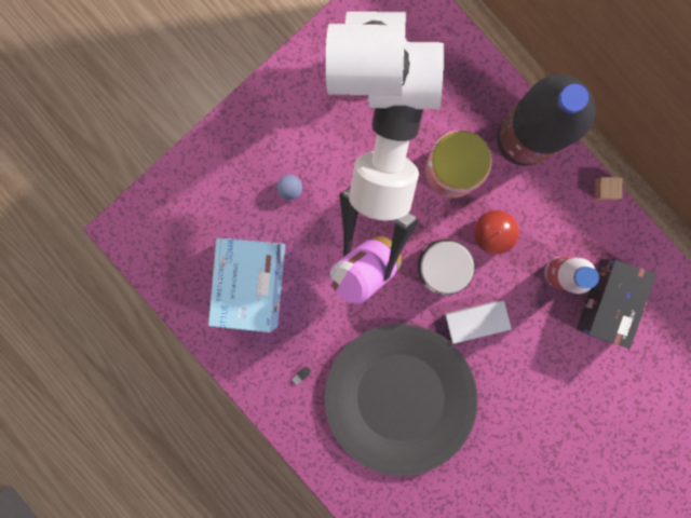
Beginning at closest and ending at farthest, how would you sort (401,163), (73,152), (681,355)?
(401,163)
(681,355)
(73,152)

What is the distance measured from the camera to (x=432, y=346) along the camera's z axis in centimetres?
111.4

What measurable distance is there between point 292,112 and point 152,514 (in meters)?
1.315

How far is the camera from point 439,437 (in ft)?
3.674

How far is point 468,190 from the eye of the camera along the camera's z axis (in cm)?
99.4

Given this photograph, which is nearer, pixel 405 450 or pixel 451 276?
pixel 451 276

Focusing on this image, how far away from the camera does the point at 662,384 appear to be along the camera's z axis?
3.618 ft

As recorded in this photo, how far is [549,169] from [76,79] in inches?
54.36

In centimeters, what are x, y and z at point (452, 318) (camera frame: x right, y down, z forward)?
(16.5, 9.2, 110.0)

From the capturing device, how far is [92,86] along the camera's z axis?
193.5cm

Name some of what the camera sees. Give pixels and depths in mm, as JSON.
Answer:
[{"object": "box", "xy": [617, 302], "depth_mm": 1032}, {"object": "jar", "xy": [446, 267], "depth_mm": 1028}, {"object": "ball", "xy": [289, 187], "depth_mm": 1097}, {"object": "plate", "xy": [401, 399], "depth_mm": 1129}]

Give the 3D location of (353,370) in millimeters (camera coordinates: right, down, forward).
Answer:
(13, 176, 1127)

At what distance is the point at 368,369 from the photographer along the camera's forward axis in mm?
1131

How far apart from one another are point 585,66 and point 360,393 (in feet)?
3.137

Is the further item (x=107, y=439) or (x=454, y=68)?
(x=107, y=439)

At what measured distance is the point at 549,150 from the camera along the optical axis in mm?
920

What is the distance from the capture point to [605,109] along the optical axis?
5.585 ft

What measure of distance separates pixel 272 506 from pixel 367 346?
992 mm
